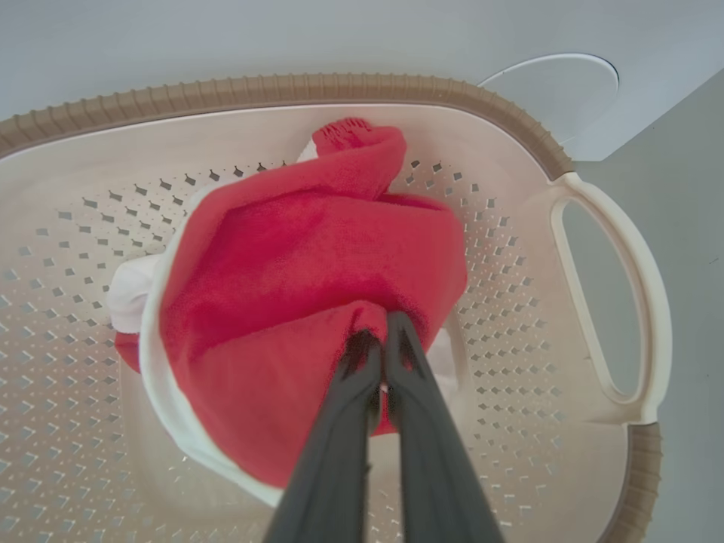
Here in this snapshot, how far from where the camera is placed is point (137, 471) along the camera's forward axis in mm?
230

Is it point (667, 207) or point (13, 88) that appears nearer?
point (13, 88)

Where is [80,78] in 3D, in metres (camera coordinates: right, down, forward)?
(-0.134, -0.092, 0.173)

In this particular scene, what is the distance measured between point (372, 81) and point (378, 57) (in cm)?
4.0

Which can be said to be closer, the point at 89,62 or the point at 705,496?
the point at 89,62

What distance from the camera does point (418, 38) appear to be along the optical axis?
0.546ft

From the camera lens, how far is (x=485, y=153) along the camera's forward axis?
0.519 feet

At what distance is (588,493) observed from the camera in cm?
13.9

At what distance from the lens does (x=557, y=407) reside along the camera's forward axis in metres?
0.159

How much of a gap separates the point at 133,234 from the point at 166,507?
0.164 m

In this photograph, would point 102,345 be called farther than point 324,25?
Yes

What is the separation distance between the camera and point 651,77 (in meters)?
0.204

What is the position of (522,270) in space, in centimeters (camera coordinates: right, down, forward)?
(7.5, 0.0, 16.8)

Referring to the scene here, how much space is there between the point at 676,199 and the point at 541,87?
0.264 m

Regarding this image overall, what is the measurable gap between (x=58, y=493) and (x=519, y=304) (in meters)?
0.269

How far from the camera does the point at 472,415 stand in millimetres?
215

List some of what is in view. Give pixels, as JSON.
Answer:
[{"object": "red clothes", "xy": [308, 256]}, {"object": "basket", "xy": [240, 91]}]

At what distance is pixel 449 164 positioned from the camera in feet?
0.560
